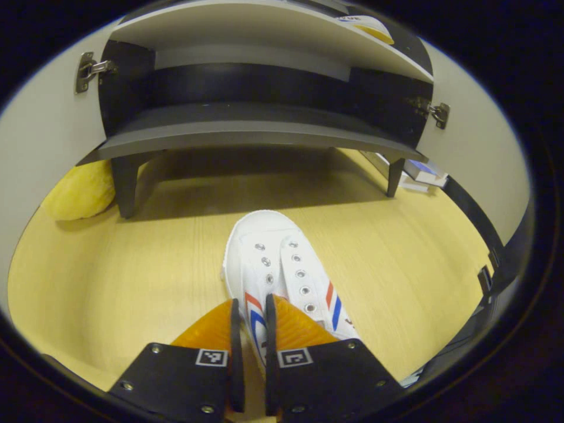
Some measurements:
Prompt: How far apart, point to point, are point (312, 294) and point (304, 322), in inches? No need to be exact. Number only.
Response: 2

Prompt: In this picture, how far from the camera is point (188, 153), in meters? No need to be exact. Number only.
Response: 0.35

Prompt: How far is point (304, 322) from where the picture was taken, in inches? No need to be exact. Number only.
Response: 4

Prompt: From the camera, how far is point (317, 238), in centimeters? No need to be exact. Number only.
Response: 24

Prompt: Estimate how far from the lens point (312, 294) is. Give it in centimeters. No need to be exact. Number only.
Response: 14

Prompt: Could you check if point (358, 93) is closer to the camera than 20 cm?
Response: nope

